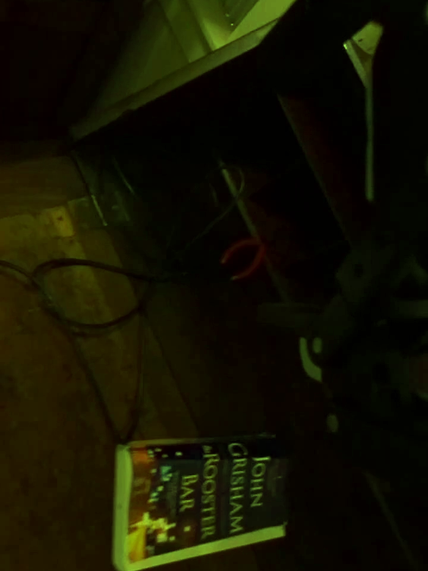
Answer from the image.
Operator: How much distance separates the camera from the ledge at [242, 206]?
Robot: around 25.9 inches
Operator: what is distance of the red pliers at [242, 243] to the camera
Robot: around 24.8 inches
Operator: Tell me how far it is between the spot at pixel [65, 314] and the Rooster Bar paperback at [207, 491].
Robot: around 9.6 inches
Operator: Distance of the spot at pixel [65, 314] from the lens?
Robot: around 18.8 inches
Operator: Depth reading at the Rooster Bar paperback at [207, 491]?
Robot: around 18.6 inches
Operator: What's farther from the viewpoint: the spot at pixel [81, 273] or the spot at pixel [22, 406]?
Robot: the spot at pixel [81, 273]
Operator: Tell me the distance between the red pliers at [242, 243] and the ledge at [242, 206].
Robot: around 2.6 inches
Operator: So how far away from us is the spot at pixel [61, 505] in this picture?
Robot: around 16.7 inches
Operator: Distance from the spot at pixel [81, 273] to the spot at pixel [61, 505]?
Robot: around 9.2 inches
